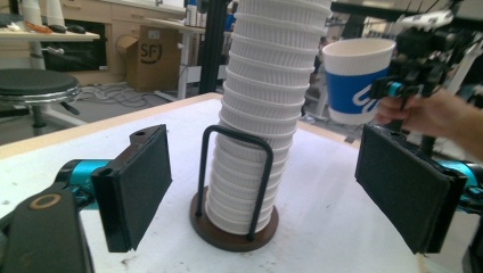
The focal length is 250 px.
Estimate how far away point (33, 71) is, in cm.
100.9
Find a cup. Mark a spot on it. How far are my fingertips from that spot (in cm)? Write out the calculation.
Where the fingertips would meet: pixel (262, 152), depth ~ 11.4 cm
Cup: pixel (355, 57), depth ~ 27.3 cm
Forward = object depth - fingertip depth = 27.3 - 11.4 = 15.9 cm
Right of the fingertips ~ 11.7 cm
Down from the fingertips ~ -9.5 cm
Straight-line distance = sqrt(forward**2 + right**2 + down**2) = sqrt(15.9**2 + 11.7**2 + (-9.5)**2) = 21.9 cm
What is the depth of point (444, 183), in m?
0.057
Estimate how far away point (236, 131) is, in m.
0.217
